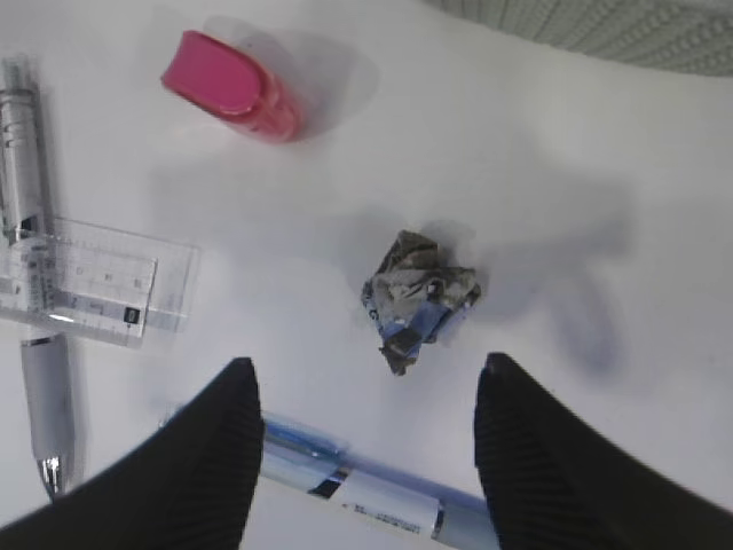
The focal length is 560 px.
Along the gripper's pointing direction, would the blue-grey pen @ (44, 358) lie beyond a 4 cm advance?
yes

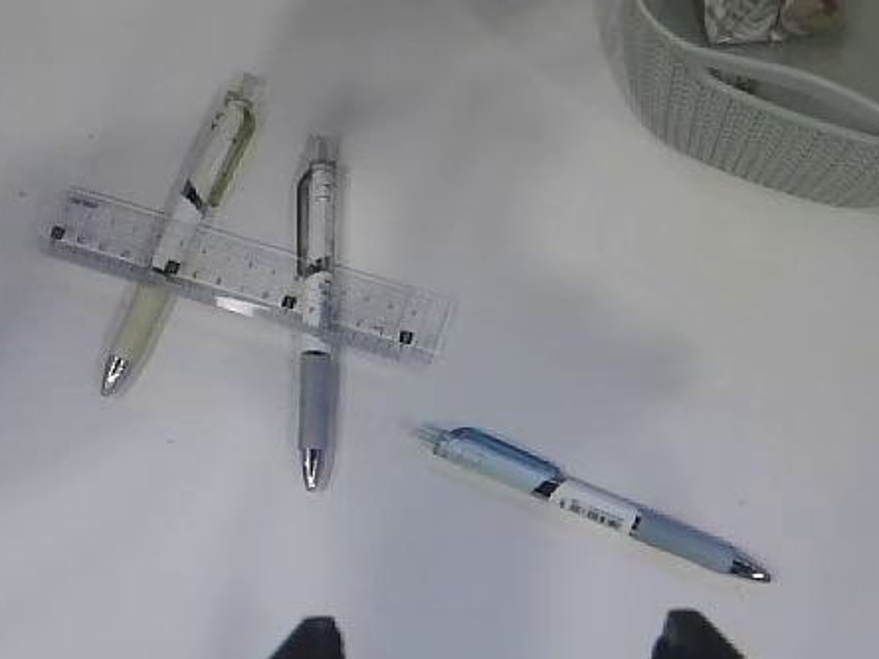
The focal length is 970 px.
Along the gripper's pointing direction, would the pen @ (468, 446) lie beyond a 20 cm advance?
yes

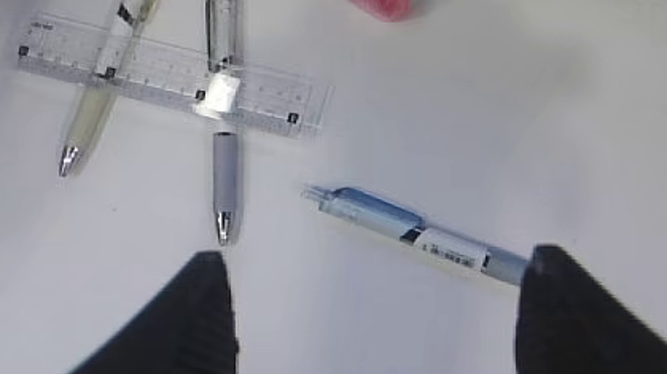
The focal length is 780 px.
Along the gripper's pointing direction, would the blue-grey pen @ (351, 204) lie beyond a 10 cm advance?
yes

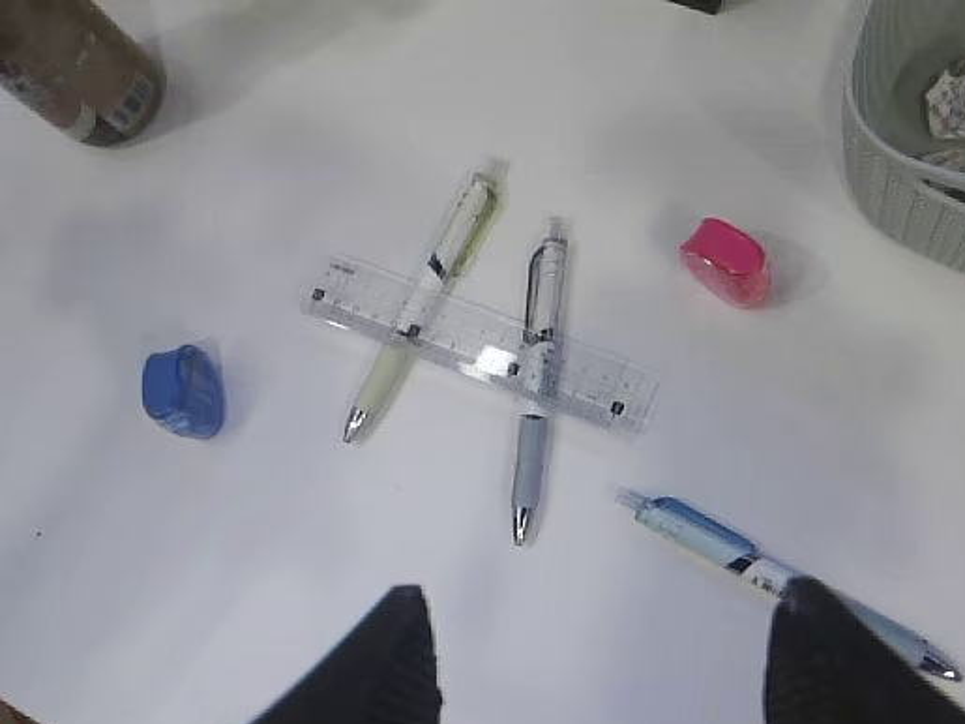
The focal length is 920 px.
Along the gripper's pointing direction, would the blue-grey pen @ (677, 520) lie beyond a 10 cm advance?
yes

